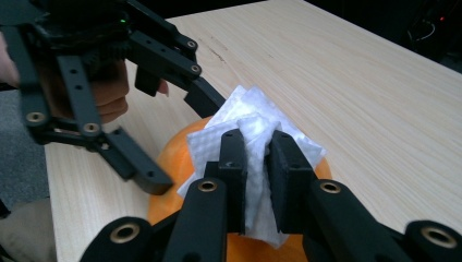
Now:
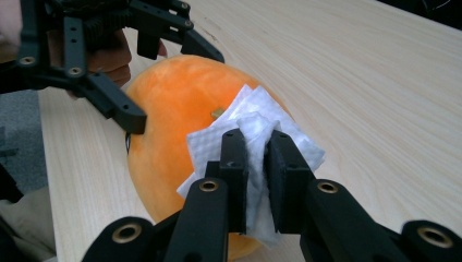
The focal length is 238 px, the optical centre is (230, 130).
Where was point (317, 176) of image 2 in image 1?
hidden
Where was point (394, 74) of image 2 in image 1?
[393, 107]
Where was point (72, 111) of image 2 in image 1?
hidden
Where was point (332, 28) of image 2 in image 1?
[334, 58]
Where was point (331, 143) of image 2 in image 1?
[338, 173]
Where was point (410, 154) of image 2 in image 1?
[412, 188]
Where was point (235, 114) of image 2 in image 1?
moved
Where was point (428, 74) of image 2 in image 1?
[424, 109]
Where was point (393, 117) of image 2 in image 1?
[395, 149]
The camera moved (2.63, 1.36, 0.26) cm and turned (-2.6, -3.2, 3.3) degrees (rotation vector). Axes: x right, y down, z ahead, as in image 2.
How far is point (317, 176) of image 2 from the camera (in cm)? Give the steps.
Same point in image 1: hidden, so can't triangulate
Estimated depth ~ 21.8 cm
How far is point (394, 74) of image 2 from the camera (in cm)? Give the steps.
Same point in image 1: (393, 107)
Lens distortion: small
With the camera's turn undone = (393, 107) rotated by (2.6, 3.2, -3.3) degrees = (412, 85)
Shift in x = 412 - 394 = 18 px
Pixels from centre = 412 - 230 = 182 px
Depth = (focal length * move right - pixels from centre * move ahead) / shift = (238 * 2.63 - 182 * 0.26) / 18 = (625.94 - 47.32) / 18 = 578.62 / 18 = 32.1 cm
